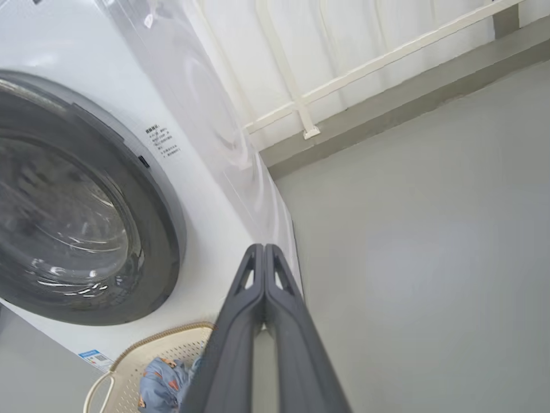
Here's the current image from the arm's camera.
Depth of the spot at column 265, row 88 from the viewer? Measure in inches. 45.0 inches
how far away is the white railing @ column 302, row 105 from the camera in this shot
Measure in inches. 45.4 inches
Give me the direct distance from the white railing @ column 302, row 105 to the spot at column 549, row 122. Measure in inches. 29.2 inches
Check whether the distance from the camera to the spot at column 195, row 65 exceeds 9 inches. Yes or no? yes
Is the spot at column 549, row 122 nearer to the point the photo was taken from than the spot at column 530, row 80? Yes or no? yes
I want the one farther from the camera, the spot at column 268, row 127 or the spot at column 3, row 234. the spot at column 268, row 127
